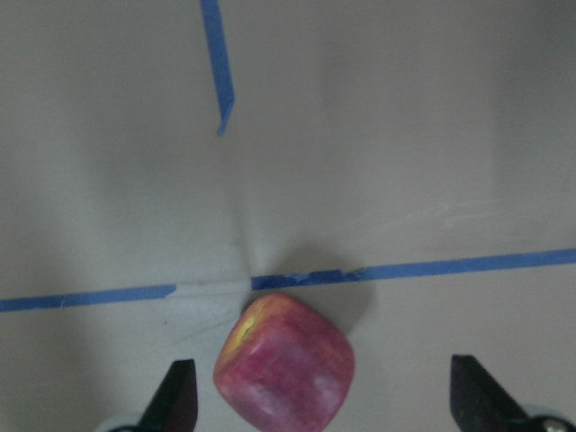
(1) quick check: the apple left or right of the tool tip
Reply in plain English.
Solution: That's left.
(2) Using the camera on the wrist, should the hand be nudged up or down to point right at the apple? Reply in plain English.
Solution: Down, in the image.
(3) Give the along-axis distance from the fingertip plane to the apple. (in centimetres) Reply in plain English.
Solution: Approx. 5.7 centimeters.
